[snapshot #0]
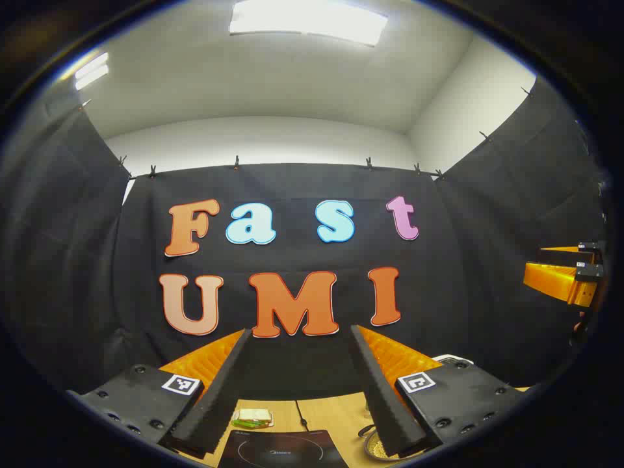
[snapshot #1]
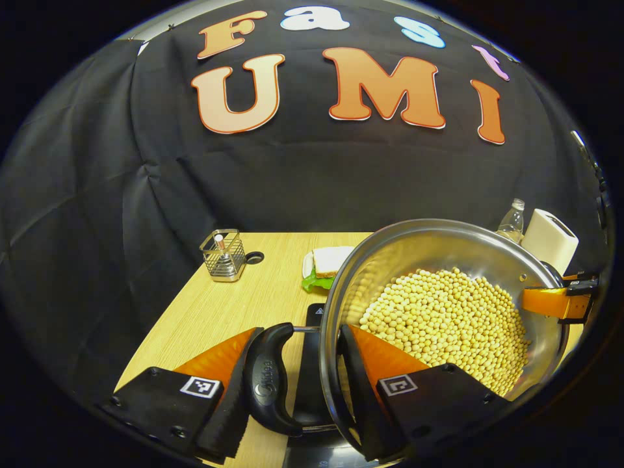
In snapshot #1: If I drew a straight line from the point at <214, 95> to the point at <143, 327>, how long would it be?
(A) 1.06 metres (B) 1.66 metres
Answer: (A)
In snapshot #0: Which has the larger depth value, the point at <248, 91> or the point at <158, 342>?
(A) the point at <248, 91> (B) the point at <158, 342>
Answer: (A)
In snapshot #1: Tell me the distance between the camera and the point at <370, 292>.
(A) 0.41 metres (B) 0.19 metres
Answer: (B)
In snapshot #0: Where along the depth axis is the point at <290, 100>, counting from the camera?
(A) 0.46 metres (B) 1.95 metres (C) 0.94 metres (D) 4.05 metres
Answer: (B)
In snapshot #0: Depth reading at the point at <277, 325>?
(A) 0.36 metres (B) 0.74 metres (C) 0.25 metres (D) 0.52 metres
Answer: (B)
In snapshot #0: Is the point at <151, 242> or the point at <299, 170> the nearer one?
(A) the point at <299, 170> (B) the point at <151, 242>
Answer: (B)
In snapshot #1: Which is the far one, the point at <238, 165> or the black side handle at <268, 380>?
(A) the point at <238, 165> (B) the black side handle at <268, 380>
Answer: (A)
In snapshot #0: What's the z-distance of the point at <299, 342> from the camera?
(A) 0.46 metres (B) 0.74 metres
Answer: (B)
